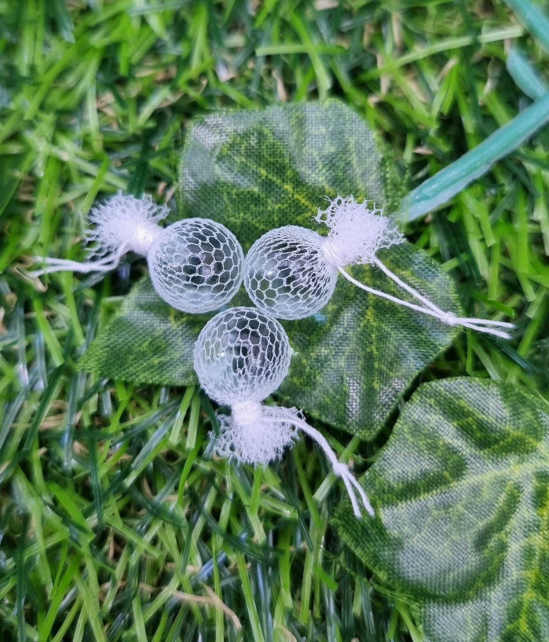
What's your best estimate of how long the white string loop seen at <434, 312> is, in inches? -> 1.0
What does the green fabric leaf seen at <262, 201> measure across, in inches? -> 2.0
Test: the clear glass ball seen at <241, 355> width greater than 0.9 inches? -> nope
